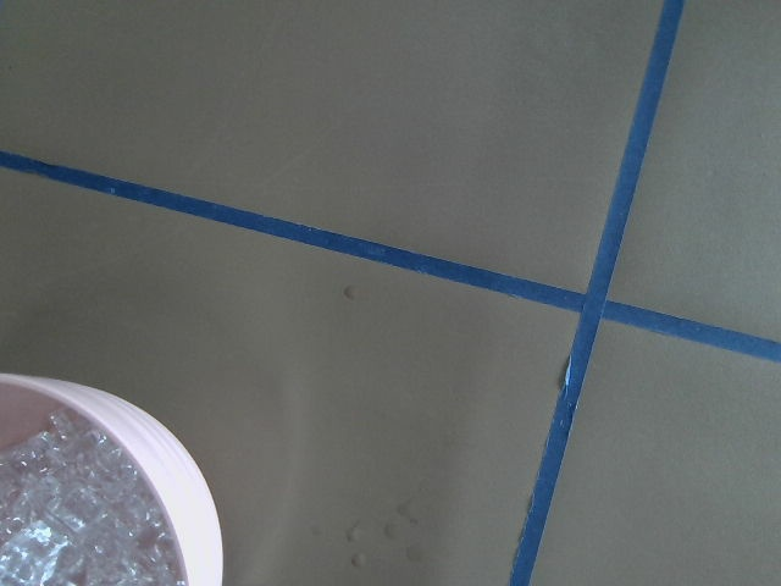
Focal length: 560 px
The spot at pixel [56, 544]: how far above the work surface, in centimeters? 6.2
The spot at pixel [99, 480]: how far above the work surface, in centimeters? 4.7
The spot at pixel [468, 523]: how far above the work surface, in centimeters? 0.0
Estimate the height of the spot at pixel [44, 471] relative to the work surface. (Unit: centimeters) 4.7
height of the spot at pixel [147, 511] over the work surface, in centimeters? 4.7
